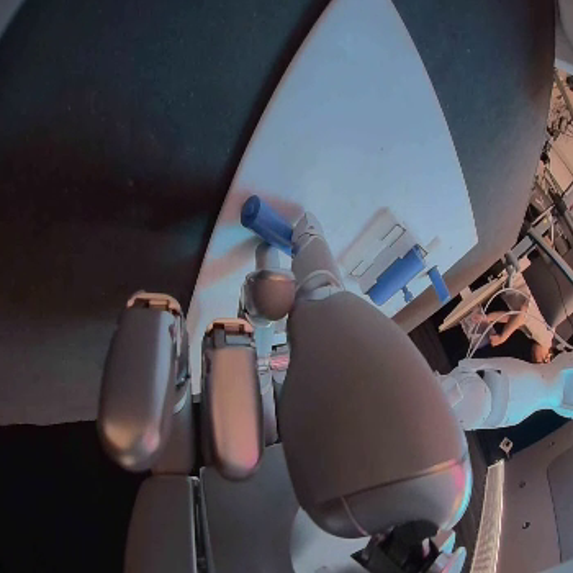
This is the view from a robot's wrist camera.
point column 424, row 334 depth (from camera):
201.0 centimetres.
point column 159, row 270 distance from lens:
13.1 centimetres.
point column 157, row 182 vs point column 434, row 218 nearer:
Point column 157, row 182.
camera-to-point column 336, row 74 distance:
7.8 centimetres.
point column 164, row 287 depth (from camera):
14.1 centimetres.
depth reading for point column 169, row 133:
7.9 centimetres.
